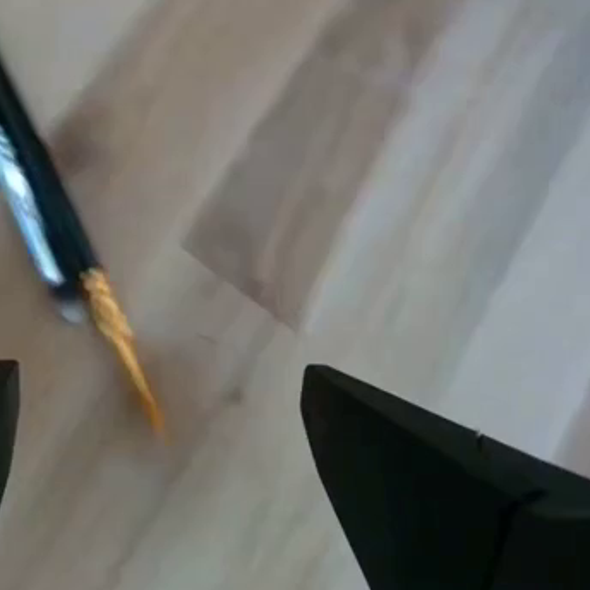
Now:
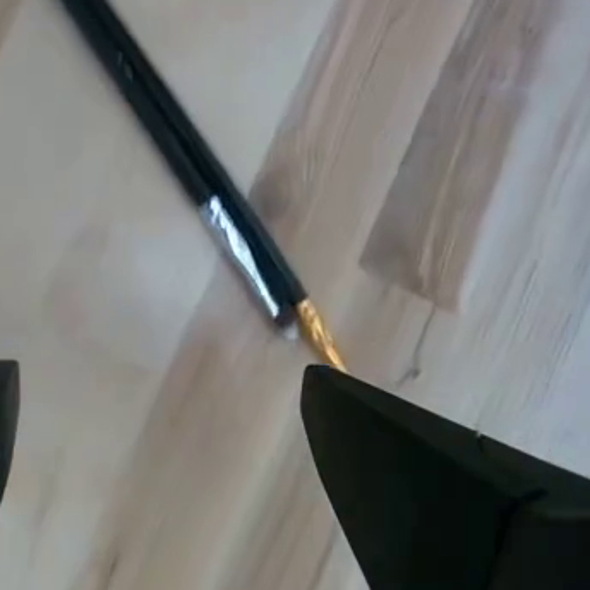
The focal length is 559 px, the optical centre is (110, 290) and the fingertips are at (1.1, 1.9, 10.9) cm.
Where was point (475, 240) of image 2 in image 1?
[333, 249]
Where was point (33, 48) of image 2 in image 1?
out of view
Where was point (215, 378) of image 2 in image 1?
out of view
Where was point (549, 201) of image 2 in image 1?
[426, 219]
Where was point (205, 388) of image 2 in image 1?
out of view
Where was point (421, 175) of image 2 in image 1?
[273, 156]
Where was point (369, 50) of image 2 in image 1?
[226, 2]
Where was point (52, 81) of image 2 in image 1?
out of view
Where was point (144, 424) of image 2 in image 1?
out of view
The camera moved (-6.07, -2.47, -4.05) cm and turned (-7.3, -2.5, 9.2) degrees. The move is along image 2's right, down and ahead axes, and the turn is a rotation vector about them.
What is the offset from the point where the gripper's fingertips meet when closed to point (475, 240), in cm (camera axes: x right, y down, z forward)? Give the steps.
Match in image 1: (333, 249)
Lens distortion: small
Corrected for the turn = (333, 249) rotated by (7.3, 2.5, -9.2) degrees = (351, 136)
Shift in x = 351 − 475 = -124 px
Pixels from centre = 351 − 110 = 241 px
Depth = (focal length × move right − pixels from centre × move ahead) / shift = (559 × (-6.07) − 241 × (-4.05)) / (-124) = (-3393.13 − (-976.05)) / (-124) = -2417.08 / (-124) = 19.5 cm
Right of the camera = (x − centre x) × depth / focal length = (475 − 110) × 19.5 / 559 = 12.7 cm
Down from the camera = (y − centre y) × depth / focal length = (240 − 290) × 19.5 / 559 = -1.7 cm
Offset = (right, down, depth) − fingertips = (12.7, -1.7, 19.5) − (1.1, 1.9, 10.9) = (11.6, -3.6, 8.6) cm
Between the fingers? no
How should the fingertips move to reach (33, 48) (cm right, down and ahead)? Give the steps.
Match in image 1: out of view, so can't triangulate
Depth by eye ≈ 16.5 cm
Right of the camera = (x − centre x) × depth / focal length = (33 − 110) × 16.5 / 559 = -2.3 cm
Down from the camera = (y − centre y) × depth / focal length = (48 − 290) × 16.5 / 559 = -7.1 cm
Offset = (right, down, depth) − fingertips = (-2.3, -7.1, 16.5) − (1.1, 1.9, 10.9) = (-3.4, -9.0, 5.6) cm
Between the fingers? no
